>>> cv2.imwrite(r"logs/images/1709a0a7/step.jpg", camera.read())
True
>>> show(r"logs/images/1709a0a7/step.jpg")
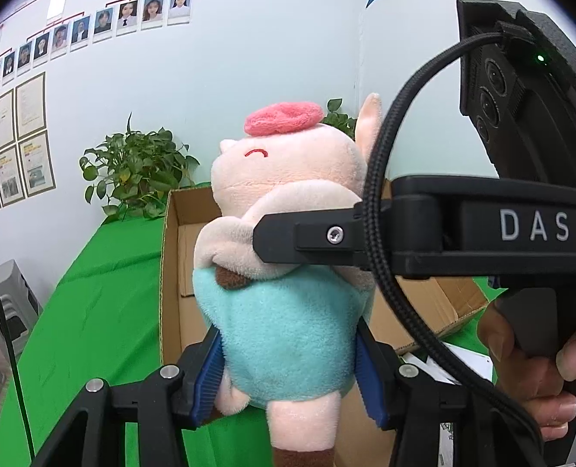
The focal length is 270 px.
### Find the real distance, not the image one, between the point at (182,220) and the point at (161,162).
491 mm.

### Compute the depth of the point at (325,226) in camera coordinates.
67 mm.

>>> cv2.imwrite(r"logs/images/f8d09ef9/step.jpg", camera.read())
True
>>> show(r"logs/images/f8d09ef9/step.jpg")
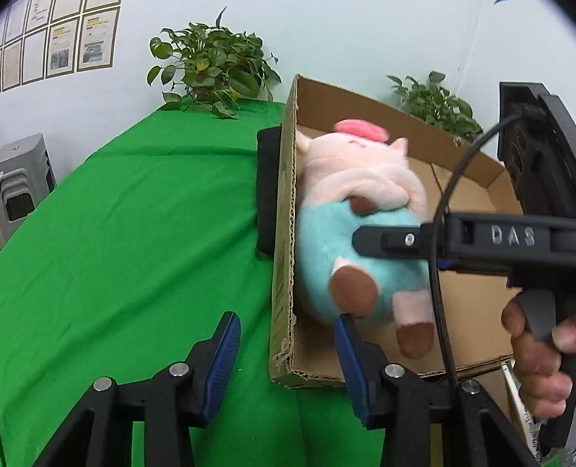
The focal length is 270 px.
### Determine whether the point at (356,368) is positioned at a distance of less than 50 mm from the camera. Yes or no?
No.

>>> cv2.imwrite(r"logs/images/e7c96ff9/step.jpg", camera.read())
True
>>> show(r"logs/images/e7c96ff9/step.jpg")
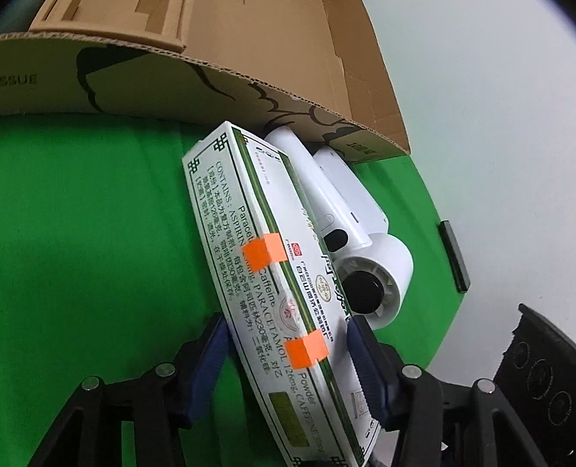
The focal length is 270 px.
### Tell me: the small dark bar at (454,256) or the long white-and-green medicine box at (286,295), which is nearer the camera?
The long white-and-green medicine box.

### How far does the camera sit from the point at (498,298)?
462 mm.

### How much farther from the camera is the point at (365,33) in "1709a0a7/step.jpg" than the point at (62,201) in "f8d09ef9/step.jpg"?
604 mm.

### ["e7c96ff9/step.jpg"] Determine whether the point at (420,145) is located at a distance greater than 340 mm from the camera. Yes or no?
Yes.

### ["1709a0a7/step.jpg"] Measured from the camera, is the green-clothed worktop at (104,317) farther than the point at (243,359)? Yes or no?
Yes.

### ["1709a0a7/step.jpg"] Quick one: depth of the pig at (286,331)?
86 mm.

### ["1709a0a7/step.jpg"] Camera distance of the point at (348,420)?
187 mm.

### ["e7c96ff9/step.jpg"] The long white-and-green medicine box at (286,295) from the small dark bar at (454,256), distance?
444 mm.

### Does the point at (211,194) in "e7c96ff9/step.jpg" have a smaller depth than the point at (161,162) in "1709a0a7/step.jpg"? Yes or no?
Yes.

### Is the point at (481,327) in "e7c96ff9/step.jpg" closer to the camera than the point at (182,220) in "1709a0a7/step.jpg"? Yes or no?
No.

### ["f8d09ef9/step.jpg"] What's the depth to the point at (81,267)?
199 mm.

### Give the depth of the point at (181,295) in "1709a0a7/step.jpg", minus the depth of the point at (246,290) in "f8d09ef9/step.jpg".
69 mm.

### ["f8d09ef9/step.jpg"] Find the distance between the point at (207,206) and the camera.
303 mm.

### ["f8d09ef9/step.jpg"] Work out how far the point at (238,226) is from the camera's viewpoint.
284 mm.

